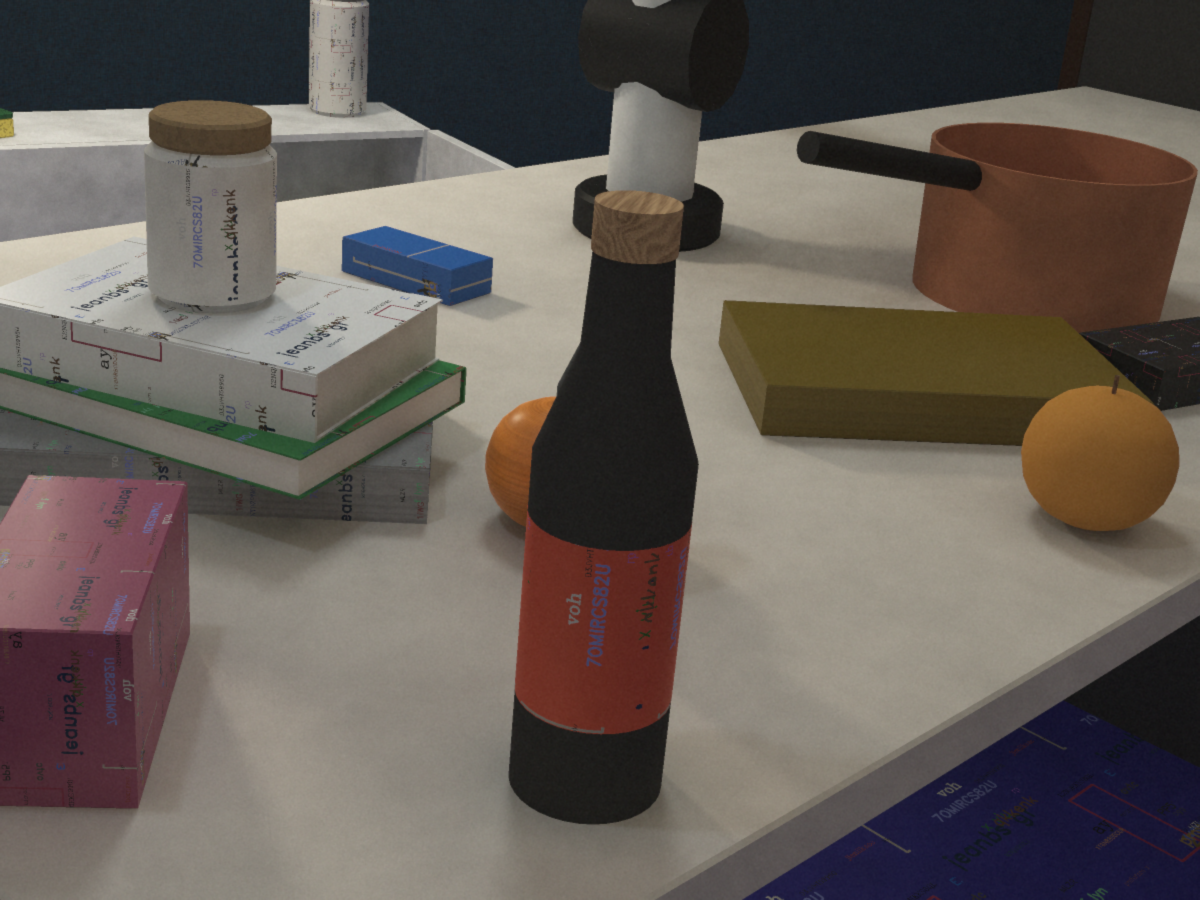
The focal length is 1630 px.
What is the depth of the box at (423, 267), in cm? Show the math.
True size ≈ 11.6 cm
Edges: (342, 243), (491, 287)
Apparent size = √((491 − 342)² + (287 − 243)²) = 155 px
Distance = focal length × true size ÷ apparent size = 1630 × 11.6 ÷ 155 = 122.0 cm
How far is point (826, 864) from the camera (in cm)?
206.7
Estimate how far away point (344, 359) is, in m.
0.794
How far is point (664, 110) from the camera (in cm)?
129.7
